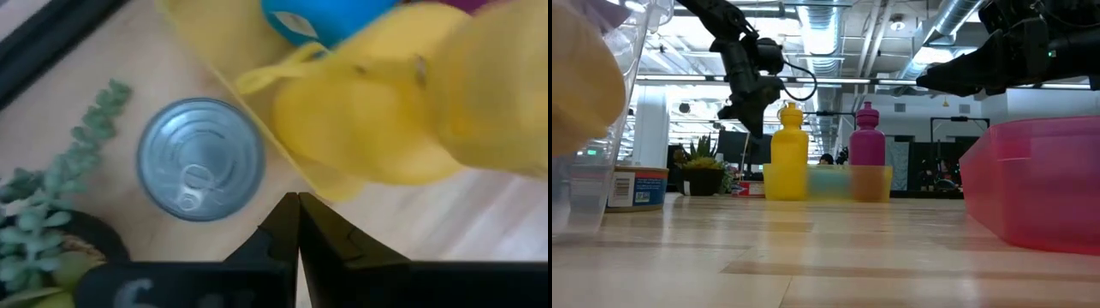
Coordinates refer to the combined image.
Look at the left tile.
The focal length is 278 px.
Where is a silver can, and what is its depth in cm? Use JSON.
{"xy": [201, 159], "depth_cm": 18.9}
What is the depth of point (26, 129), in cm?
18.9
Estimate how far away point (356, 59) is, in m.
0.096
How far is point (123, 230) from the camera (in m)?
0.210
